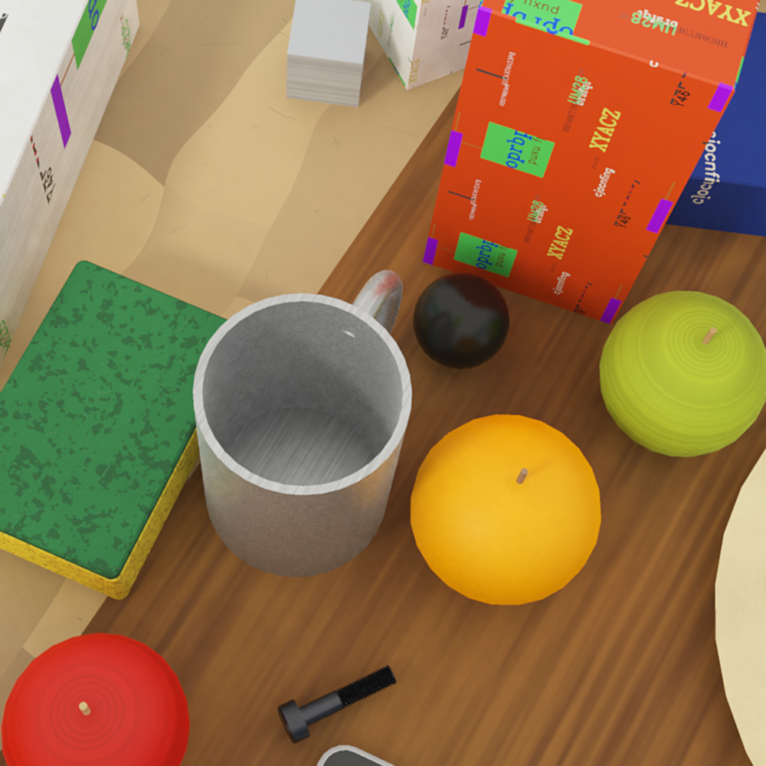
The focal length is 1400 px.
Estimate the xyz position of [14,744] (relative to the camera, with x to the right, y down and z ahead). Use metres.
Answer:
(-0.124, 0.121, 0.470)

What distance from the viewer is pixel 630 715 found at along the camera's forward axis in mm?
538

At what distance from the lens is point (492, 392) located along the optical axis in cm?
58.7

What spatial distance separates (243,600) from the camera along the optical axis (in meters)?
0.544

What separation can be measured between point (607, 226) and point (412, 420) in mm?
114

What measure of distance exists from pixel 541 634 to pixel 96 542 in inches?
6.92

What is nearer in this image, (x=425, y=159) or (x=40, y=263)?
(x=40, y=263)

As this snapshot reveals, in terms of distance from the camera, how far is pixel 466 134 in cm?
51.3

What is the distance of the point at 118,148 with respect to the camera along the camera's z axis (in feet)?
2.034

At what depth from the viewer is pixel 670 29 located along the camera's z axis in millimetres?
451

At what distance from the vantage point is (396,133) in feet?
2.080

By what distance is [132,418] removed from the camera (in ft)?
1.743

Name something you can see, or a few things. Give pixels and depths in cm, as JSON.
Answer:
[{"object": "ball", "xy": [461, 320], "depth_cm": 55.7}, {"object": "sponge", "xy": [100, 427], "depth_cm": 52.9}]

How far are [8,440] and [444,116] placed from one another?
0.819 ft

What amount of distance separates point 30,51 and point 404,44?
16.7 cm

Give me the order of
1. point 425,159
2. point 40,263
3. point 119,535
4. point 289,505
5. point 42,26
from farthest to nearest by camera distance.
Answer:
point 425,159 → point 40,263 → point 42,26 → point 119,535 → point 289,505

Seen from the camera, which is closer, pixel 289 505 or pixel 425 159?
pixel 289 505

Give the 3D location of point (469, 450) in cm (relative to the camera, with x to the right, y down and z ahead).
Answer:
(3.2, 2.4, 51.0)
